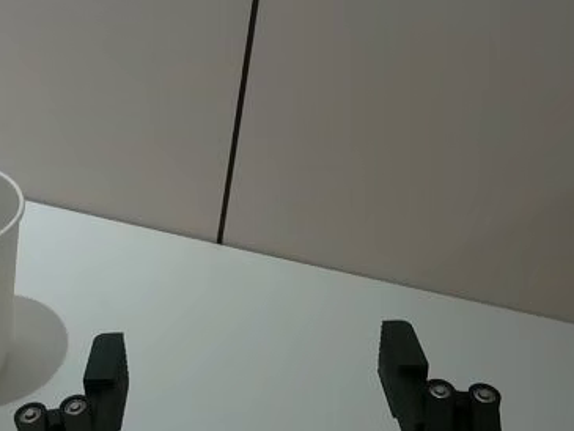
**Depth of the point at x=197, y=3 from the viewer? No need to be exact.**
About 404 mm

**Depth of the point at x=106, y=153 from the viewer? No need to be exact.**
About 472 mm

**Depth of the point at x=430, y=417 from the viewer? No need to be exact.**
About 156 mm

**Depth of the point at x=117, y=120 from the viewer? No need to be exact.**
About 457 mm

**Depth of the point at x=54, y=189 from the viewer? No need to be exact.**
About 496 mm

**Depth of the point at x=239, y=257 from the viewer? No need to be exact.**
About 492 mm

